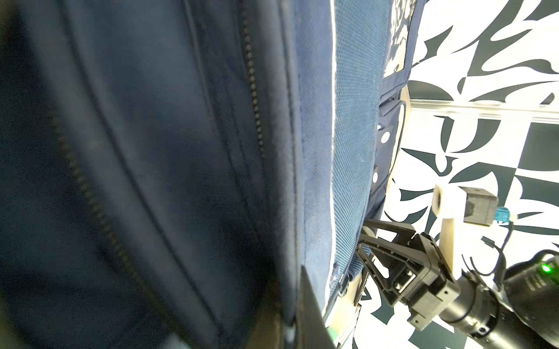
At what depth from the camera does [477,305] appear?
20.1 cm

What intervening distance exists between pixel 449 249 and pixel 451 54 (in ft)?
1.60

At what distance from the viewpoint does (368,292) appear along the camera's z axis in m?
0.75

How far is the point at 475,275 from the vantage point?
215 mm

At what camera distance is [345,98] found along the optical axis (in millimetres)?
105

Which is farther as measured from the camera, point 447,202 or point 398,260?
point 398,260

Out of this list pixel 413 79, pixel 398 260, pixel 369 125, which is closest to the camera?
pixel 369 125

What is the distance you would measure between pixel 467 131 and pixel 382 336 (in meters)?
0.73

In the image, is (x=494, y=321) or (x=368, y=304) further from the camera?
(x=368, y=304)

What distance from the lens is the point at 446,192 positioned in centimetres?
20.2

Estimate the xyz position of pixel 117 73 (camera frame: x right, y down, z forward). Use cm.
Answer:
(-4.1, -2.2, 4.8)

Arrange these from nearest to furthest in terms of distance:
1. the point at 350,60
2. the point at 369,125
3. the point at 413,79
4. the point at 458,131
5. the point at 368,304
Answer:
1. the point at 350,60
2. the point at 369,125
3. the point at 413,79
4. the point at 458,131
5. the point at 368,304

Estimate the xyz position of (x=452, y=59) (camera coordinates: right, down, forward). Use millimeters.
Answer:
(418, -255, 486)

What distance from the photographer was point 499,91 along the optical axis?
54.1cm

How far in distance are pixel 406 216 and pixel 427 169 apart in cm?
17.2

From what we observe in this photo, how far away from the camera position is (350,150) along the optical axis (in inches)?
4.94

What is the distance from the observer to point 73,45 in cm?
4.4

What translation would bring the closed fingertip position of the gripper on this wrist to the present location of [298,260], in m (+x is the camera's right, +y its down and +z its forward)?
(0.005, -0.020, -0.026)

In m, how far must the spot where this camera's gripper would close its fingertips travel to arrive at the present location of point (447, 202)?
0.20

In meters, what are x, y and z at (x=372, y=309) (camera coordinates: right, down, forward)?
(0.329, 0.494, 0.729)

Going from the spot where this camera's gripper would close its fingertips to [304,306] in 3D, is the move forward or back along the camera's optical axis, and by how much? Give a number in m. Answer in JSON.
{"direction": "back", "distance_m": 0.028}

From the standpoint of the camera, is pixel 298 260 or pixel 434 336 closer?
pixel 298 260

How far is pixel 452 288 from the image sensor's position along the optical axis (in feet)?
0.61

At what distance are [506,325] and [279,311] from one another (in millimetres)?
279

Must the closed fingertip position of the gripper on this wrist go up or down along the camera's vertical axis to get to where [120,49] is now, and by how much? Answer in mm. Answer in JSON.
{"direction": "up", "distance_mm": 78}

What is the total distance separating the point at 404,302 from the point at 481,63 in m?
0.57

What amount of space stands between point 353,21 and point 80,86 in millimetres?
102
